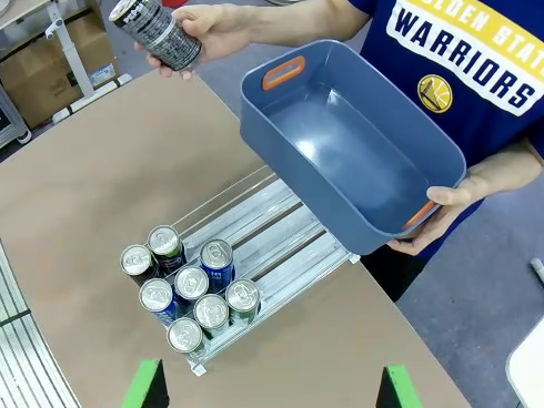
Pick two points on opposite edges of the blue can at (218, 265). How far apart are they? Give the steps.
Real size ≈ 4.6 cm
Opposite edges: (202, 267), (232, 264)
Size in pixels = sqrt((232 - 202)^2 + (267 - 264)^2) = 30 px
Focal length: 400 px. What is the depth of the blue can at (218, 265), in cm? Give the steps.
Depth = focal length * real size / size in pixels = 400 * 4.6 / 30 = 61.3 cm
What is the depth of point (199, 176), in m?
0.816
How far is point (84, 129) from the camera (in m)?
0.848
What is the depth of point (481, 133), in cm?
52.7
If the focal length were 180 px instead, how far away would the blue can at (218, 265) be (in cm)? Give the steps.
Depth = focal length * real size / size in pixels = 180 * 4.6 / 30 = 27.6 cm
